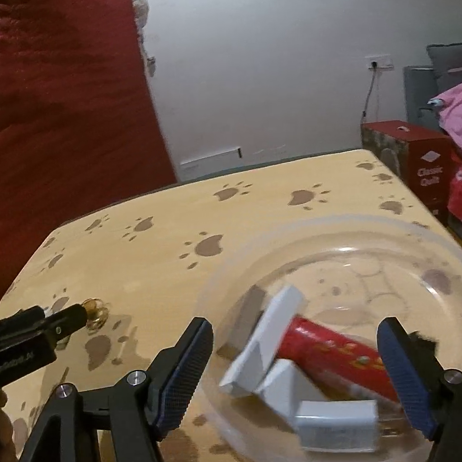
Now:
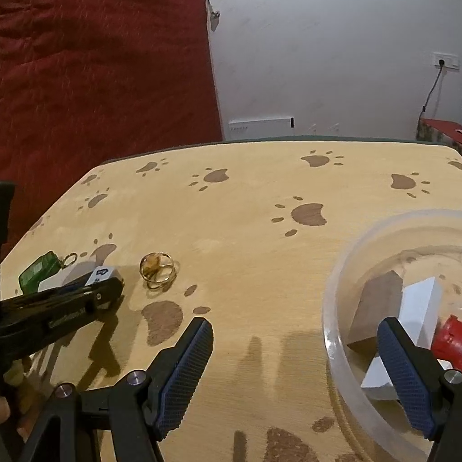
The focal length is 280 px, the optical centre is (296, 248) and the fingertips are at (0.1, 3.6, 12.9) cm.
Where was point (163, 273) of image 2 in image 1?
[99, 314]
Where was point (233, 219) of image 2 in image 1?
[151, 261]
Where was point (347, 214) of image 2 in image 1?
[242, 239]
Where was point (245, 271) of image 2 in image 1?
[156, 303]
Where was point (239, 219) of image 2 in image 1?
[156, 260]
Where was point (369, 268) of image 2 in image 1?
[252, 285]
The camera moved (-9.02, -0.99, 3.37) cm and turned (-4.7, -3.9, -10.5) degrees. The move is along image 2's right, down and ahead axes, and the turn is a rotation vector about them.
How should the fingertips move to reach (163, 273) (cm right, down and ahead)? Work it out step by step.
Same point in image 1: (99, 314)
Lens distortion: too large to triangulate
Depth by eye ≈ 24.1 cm
Right of the camera ≈ -12.5 cm
Down from the camera ≈ 2.4 cm
Offset = (right, down, depth) - fingertips = (-12.5, 2.4, 24.1) - (0.1, 3.6, 12.9) = (-12.6, -1.2, 11.2) cm
Between the fingers? no
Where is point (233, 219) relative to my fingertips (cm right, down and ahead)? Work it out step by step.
Same point in image 1: (151, 261)
Lens distortion: too large to triangulate
Depth by eye ≈ 29.8 cm
Right of the camera ≈ -6.9 cm
Down from the camera ≈ -3.2 cm
Offset = (right, down, depth) - fingertips = (-6.9, -3.2, 29.8) - (0.1, 3.6, 12.9) = (-7.0, -6.8, 16.9) cm
Between the fingers? no
